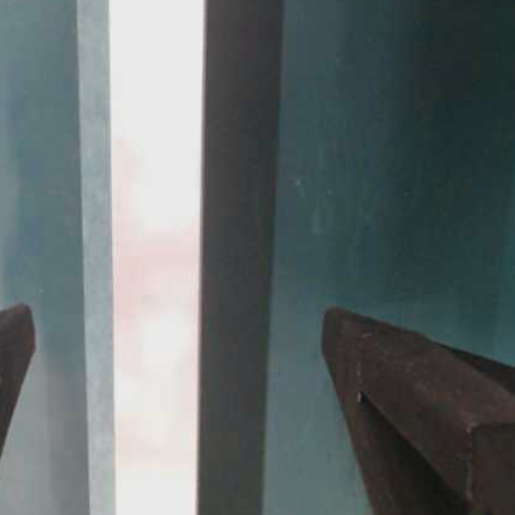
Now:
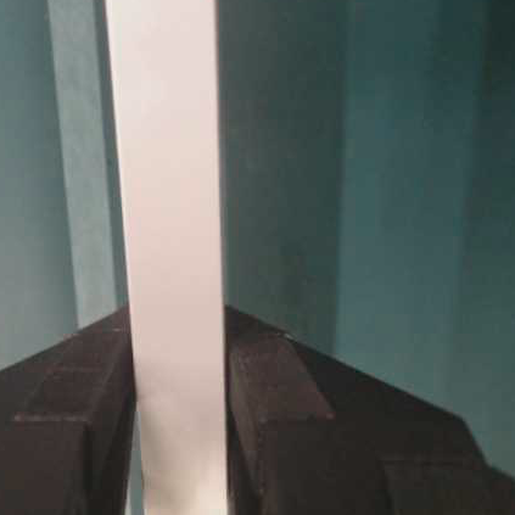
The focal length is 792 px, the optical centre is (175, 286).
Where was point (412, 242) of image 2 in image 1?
out of view
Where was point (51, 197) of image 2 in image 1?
[65, 263]
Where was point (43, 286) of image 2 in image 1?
[47, 376]
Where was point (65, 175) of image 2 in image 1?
[83, 235]
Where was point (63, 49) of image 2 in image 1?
[91, 76]
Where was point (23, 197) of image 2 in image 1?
[30, 261]
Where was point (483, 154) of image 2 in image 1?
out of view
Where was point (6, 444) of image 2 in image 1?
on the gripper
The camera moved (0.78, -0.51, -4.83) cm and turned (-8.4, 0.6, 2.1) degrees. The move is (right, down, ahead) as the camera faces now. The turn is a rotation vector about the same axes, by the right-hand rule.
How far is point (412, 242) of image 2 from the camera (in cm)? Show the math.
Same point in image 1: out of view, so can't triangulate
Depth by eye ≈ 22.5 cm
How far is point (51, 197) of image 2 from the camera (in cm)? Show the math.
Same point in image 1: (65, 263)
Lens distortion: small
Corrected for the turn = (65, 263) rotated by (8.4, -0.6, -2.1) degrees = (52, 150)
Shift in y = 150 - 197 = -47 px
Pixels from centre = 150 - 286 = -136 px
Depth = (focal length · move down - pixels from centre · move ahead) / shift = (792 · (-0.51) - (-136) · (-4.83)) / (-47) = (-403.92 - 656.88) / (-47) = -1060.8 / (-47) = 22.6 cm
